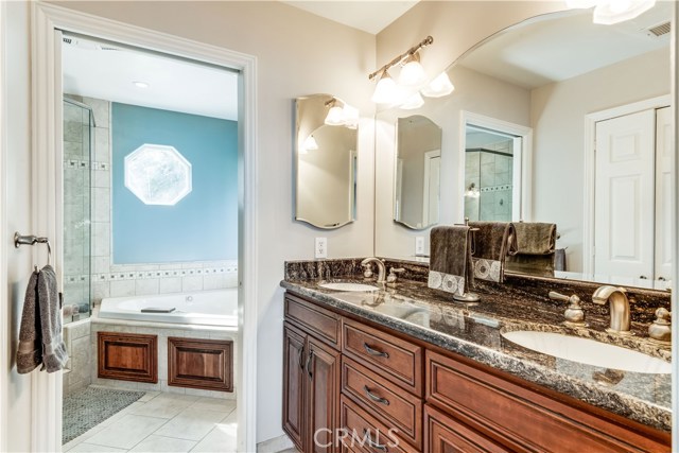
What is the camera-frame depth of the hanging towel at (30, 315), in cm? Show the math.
Edges: (31, 272), (31, 371)
Real span parallel to the image plane ≈ 36.5 cm
Span in pixels = 371 - 272 = 99 px
Focal length ≈ 340 px
Depth = focal length * real span / span in pixels = 340 * 36.5 / 99 = 125.4 cm
